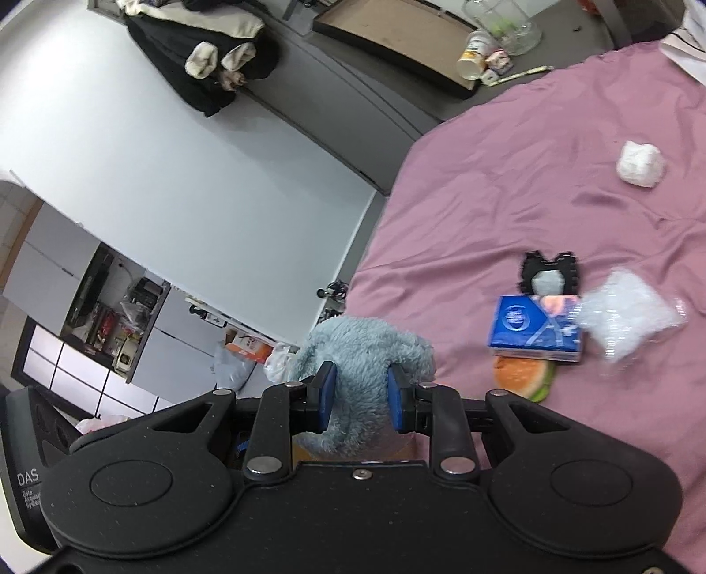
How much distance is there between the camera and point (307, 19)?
33.48 inches

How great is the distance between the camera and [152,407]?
237.5 cm

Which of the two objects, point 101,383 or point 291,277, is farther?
point 101,383

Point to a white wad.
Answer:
(640,164)

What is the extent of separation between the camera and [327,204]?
1570 millimetres

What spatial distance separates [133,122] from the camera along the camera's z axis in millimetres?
1032

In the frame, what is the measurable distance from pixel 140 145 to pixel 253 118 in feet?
1.790

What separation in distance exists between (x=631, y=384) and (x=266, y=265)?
1395mm

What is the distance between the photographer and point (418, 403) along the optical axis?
96mm

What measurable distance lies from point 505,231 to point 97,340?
9.909 feet

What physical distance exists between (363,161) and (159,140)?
98.7cm

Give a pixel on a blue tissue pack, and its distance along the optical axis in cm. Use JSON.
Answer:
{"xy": [535, 329], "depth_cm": 21.5}

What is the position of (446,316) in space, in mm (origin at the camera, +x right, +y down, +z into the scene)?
(93, 28, 353)

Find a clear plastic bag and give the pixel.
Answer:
(631,313)

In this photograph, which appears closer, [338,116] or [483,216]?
[483,216]

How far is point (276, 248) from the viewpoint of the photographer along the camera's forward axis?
1.430 meters

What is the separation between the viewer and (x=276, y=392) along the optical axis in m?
0.090

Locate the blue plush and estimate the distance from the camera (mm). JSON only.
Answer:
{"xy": [362, 353], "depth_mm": 140}

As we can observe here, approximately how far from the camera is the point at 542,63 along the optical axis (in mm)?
455

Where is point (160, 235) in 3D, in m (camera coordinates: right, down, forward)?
(-0.825, -0.231, 1.164)

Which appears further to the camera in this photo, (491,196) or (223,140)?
(223,140)
